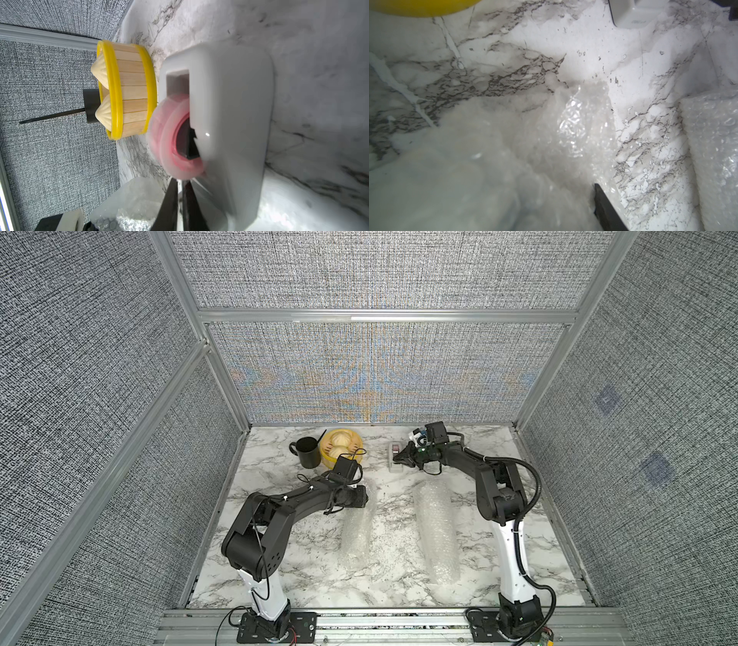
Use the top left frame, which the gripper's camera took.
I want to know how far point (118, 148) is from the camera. 57.8 centimetres.
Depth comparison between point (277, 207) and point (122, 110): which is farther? Point (122, 110).
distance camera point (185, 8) 12.5 centimetres.
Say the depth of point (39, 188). 54.8 centimetres.
